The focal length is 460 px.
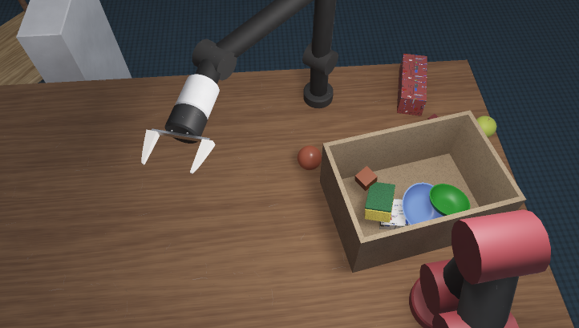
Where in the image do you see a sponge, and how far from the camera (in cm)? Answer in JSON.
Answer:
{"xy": [379, 202], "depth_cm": 108.2}

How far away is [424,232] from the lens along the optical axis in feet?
3.219

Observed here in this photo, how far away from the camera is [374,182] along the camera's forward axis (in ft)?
3.697

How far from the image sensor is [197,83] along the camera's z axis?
952 millimetres

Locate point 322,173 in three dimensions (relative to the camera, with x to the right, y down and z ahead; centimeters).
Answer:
(8.3, 2.4, 115.3)

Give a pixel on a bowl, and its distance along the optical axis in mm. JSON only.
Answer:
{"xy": [448, 200], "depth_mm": 1113}

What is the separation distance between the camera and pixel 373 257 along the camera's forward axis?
3.359ft

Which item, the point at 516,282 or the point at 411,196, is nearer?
the point at 516,282

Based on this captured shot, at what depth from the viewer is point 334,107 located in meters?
1.354

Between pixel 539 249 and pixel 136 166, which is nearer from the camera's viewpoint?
pixel 539 249

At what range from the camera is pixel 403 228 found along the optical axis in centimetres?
95.2

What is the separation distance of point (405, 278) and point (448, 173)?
32.5cm

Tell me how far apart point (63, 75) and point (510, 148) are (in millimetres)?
2092

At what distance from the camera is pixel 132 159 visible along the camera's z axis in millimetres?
1260

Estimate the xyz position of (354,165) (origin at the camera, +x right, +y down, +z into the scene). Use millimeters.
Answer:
(167, 4, 1174)

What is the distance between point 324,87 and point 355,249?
0.512 m

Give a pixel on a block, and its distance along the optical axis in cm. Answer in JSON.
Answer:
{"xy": [366, 178], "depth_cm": 111.0}

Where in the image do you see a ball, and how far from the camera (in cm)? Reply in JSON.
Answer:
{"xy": [309, 157], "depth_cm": 118.5}

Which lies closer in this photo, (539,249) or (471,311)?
(539,249)

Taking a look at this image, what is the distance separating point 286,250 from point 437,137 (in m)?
0.477

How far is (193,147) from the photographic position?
1.280 metres
